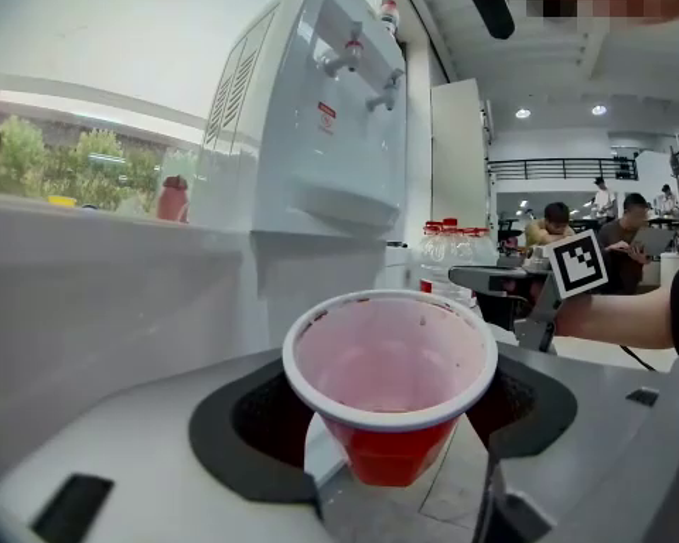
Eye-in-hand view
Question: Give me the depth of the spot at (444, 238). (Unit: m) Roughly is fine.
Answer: 0.80 meters

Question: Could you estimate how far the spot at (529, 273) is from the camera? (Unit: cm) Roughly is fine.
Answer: 19 centimeters

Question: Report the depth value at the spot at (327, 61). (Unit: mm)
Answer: 227 millimeters

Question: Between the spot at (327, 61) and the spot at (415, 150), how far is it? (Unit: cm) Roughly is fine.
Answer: 161 centimeters

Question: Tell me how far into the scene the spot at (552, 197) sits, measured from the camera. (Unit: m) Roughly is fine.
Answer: 3.89 meters

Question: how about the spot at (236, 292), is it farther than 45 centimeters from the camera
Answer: No

